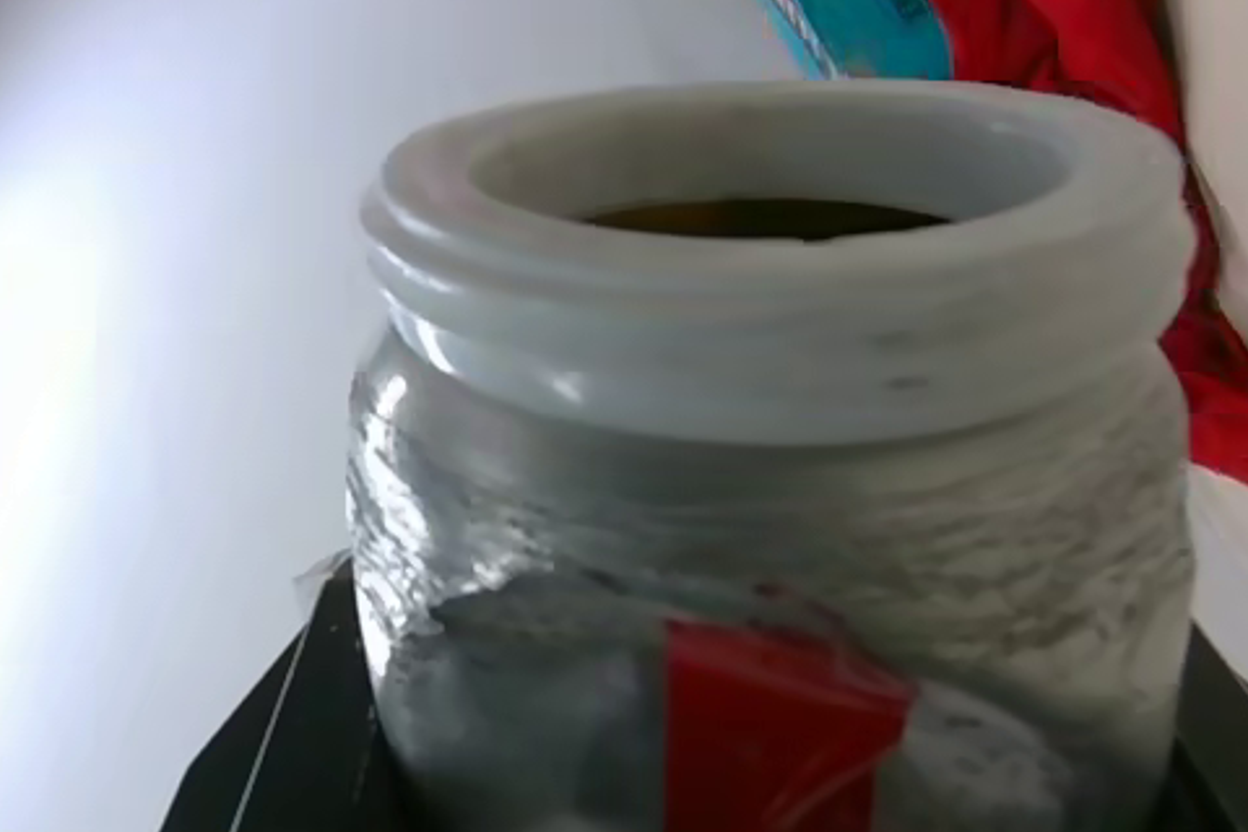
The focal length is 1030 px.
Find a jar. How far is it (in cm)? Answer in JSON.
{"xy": [770, 552], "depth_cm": 5.4}
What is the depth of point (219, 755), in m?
0.065
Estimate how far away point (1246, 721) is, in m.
0.066
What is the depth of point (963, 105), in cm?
6.5
